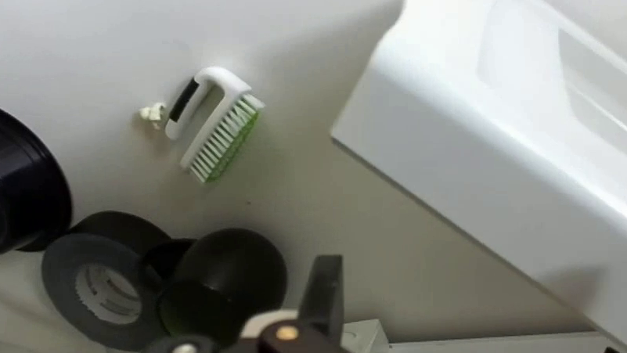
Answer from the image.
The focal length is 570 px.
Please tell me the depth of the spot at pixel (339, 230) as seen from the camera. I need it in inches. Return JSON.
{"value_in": 21.7}
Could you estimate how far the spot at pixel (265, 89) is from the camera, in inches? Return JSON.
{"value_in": 20.2}
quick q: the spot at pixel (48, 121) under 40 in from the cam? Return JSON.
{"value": true}
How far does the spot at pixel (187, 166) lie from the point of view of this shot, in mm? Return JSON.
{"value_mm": 539}
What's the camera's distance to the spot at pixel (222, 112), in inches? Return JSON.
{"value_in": 20.0}
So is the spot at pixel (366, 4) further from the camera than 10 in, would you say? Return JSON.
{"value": true}
